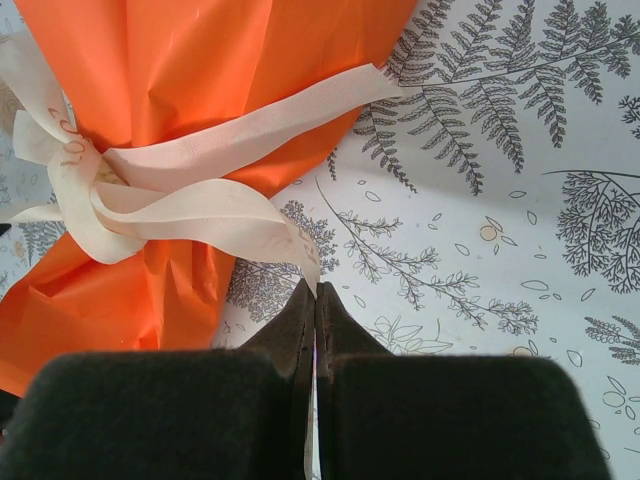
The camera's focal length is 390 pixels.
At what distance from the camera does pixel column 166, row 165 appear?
I'd estimate 18 cm.
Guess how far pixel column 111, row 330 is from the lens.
24 cm or so.
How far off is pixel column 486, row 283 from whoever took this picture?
About 19 cm.
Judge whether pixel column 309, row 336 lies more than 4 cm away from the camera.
yes
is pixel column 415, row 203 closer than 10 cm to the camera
no
